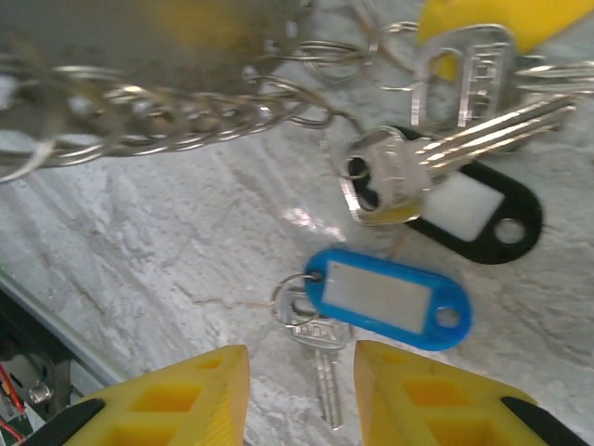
Question: Right or left: which direction should I push the blue tag near 418,307 to widen its gap from the photo's centre line?
Answer: Right

Question: Sweeping a sheet leftward across the whole view, which ends up covered first: the silver key near 322,336 or the blue tag near 418,307?
Answer: The blue tag

